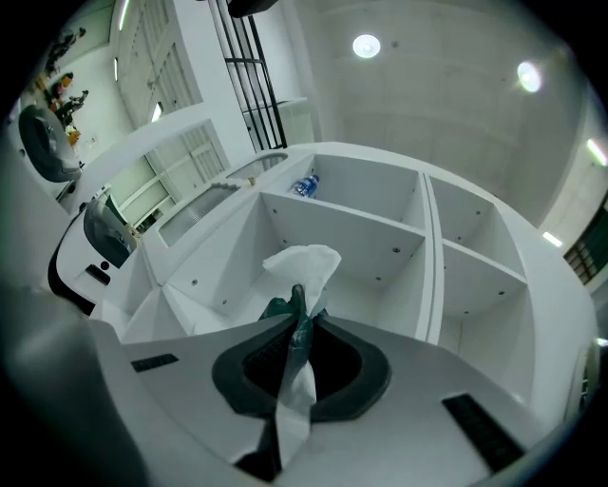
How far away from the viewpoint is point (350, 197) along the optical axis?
0.567m

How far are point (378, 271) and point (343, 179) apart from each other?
0.378 meters

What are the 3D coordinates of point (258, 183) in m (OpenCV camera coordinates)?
(-0.129, -0.169, 0.378)

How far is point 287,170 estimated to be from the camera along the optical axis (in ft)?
1.396

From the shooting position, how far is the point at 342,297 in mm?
391

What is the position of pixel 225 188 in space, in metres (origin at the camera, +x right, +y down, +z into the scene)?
(-0.246, -0.169, 0.400)

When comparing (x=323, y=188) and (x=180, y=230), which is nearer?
(x=180, y=230)

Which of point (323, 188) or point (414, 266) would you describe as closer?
point (414, 266)

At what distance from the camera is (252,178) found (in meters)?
0.356

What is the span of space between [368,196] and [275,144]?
2.360m

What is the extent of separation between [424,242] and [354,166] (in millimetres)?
386

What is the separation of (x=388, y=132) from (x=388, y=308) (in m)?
3.308

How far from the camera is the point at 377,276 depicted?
1.164 feet

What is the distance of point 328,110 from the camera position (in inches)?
92.92

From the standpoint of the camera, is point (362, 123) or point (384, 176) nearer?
point (384, 176)

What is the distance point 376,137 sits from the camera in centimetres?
234.6

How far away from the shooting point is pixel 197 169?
220.2 centimetres

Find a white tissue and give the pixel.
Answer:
(302, 264)
